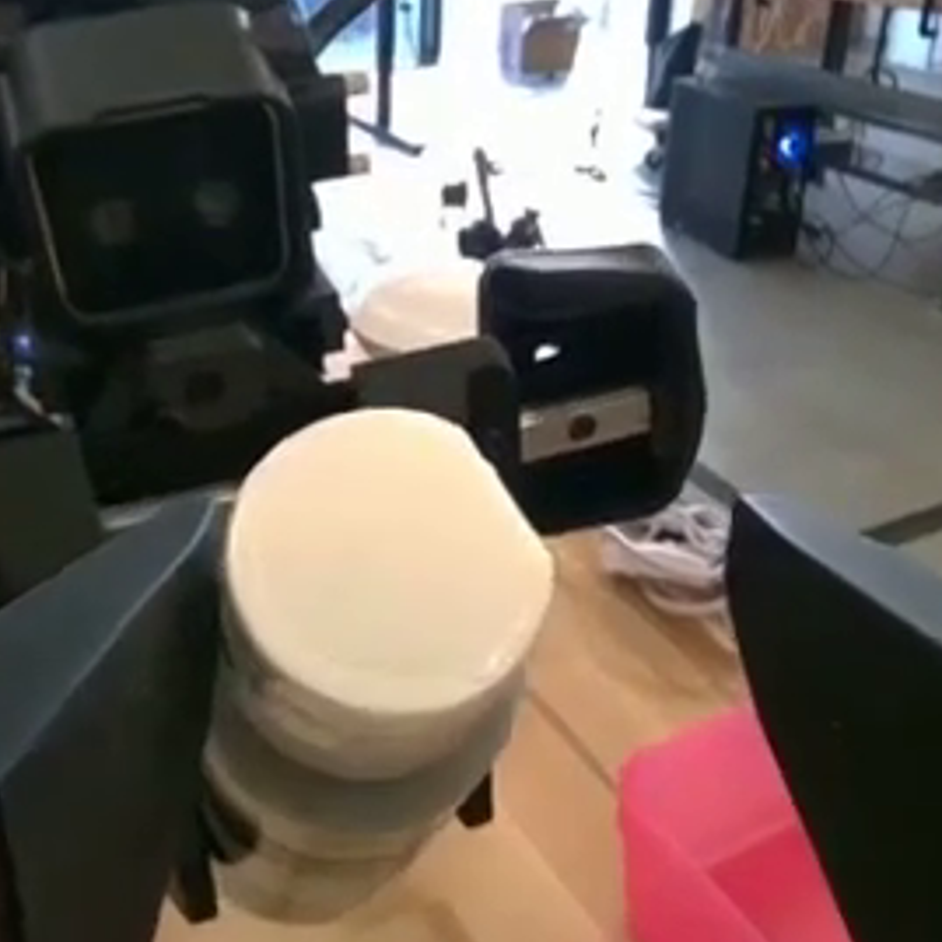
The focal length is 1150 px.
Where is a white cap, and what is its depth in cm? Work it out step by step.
Position in the image: (383, 614)
Edges: (388, 411), (388, 775)
Size in pixels = 775 − 411 = 364 px
True size ≈ 3.1 cm
Depth = focal length × true size ÷ size in pixels = 1150 × 3.1 ÷ 364 = 9.8 cm
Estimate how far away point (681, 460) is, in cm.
23.1
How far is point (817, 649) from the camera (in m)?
0.091
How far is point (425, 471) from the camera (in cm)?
10.0
